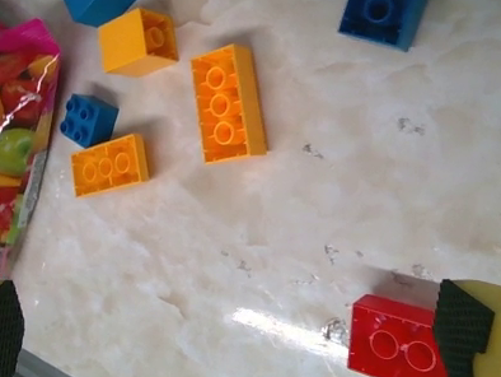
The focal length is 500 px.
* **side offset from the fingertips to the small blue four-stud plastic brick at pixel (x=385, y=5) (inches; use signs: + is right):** +3.0
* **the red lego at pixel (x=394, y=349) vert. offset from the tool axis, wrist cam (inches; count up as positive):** -4.8
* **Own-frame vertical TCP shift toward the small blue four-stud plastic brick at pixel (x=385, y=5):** up
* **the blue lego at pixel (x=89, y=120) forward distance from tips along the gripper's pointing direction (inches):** 9.6
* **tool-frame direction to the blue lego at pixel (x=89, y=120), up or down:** down
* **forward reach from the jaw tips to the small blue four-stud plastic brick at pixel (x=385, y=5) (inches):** 6.6
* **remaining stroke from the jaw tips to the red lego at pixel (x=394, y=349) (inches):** 3.5
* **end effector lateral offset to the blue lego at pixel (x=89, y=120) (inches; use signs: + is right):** -3.7
